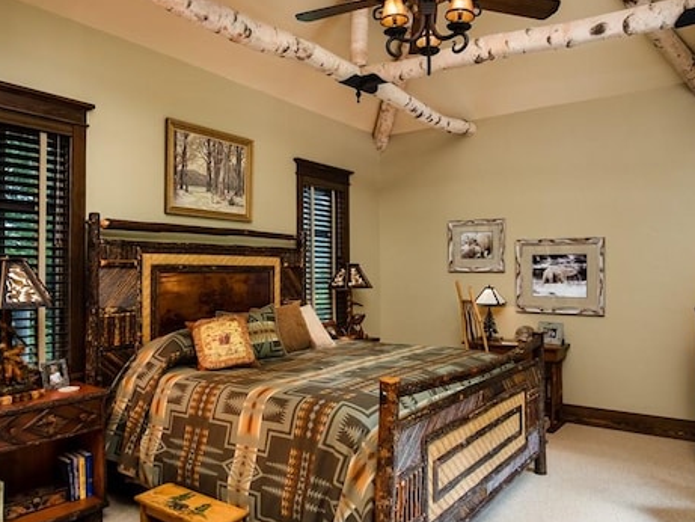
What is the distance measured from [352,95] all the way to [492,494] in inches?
174

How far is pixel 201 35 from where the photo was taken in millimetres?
4255

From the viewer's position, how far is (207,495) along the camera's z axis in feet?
9.04

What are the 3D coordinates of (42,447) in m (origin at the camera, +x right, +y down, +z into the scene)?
(-1.89, 1.16, 3.23)

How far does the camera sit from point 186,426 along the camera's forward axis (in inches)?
116

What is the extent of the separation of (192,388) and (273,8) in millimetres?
3189

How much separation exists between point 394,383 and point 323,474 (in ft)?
1.91

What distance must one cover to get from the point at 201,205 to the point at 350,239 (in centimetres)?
217

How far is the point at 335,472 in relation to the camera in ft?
7.61

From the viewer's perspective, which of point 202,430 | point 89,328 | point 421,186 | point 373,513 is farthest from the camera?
point 421,186

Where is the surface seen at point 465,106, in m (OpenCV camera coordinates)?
(1.32, -1.74, 5.92)

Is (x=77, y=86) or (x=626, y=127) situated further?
(x=626, y=127)

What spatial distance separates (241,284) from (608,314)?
3.56 m

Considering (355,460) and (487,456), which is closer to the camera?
(355,460)

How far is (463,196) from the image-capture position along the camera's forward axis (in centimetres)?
604

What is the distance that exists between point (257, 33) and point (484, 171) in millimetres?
3228

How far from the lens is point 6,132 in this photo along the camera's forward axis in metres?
3.27

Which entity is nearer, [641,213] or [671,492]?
[671,492]

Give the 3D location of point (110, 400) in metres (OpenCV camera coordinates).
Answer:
(-1.57, 0.93, 3.46)

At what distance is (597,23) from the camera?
11.9ft

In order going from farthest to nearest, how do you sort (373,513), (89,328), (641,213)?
(641,213) → (89,328) → (373,513)

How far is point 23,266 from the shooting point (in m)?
2.87

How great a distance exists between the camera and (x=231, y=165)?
15.4 feet
